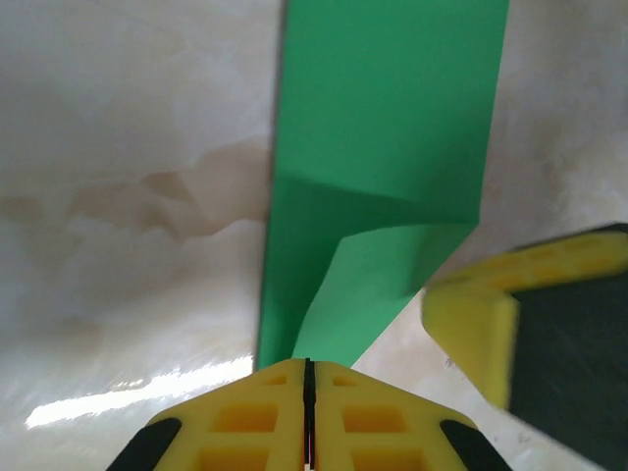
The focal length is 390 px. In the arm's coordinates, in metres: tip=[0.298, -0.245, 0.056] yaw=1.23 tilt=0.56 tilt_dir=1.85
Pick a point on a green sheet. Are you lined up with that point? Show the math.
Green sheet: at (389, 82)
Spot straight below the gripper: (256, 325)
Gap right in the image ≈ 0.050 m
Gap up in the image ≈ 0.083 m
Image right, in the arm's axes = (cos(yaw), sin(yaw)) = (cos(1.23), sin(1.23)) = (0.334, 0.942)
Image up, in the arm's axes = (-sin(yaw), cos(yaw)) = (-0.942, 0.334)
Move = gap right × image right + gap up × image up = 0.050 × (0.334, 0.942) + 0.083 × (-0.942, 0.334) = (-0.061, 0.075) m
Target = tip + move = (0.298, -0.245) + (-0.061, 0.075) = (0.237, -0.170) m
Distance to move = √((-0.061)² + 0.075²) = 0.097 m
Lined up (within 0.02 m)? 0.097 ≥ 0.02, so no
